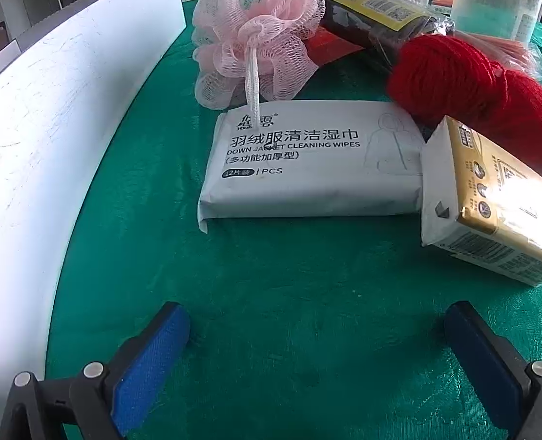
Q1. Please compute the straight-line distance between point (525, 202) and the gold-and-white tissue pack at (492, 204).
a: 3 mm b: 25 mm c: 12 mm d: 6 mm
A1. b

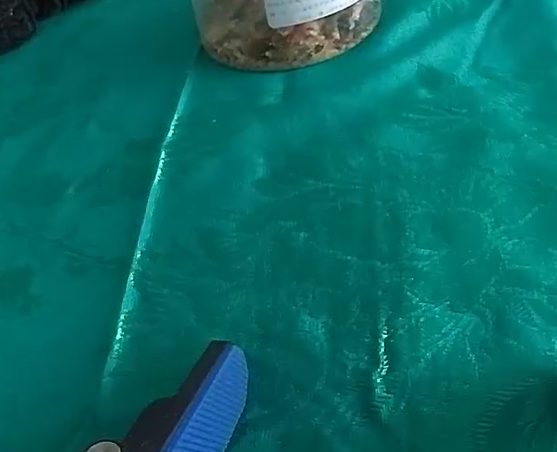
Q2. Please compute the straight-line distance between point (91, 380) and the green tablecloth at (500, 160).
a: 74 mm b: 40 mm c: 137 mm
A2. c

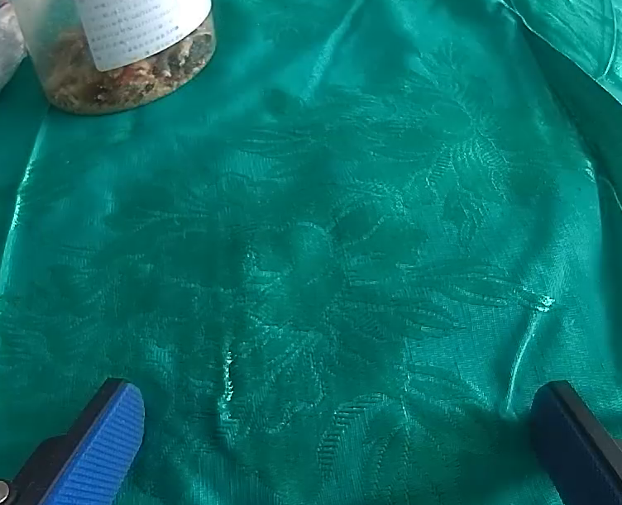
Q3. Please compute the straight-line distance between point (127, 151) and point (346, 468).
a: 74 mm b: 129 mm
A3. b

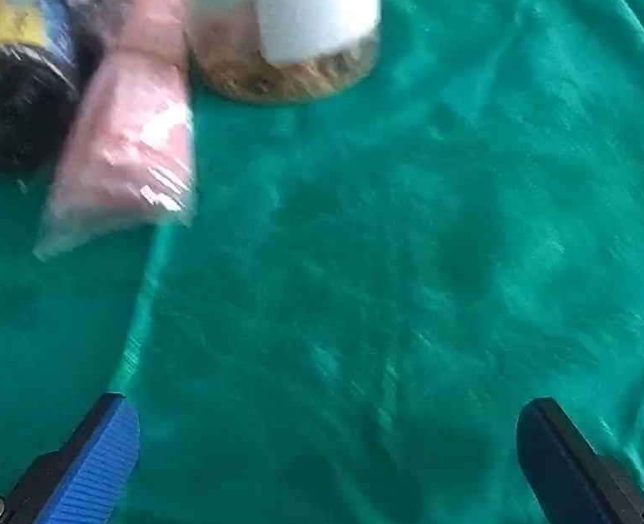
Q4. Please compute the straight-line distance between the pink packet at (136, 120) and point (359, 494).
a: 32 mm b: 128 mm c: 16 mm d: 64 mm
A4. b

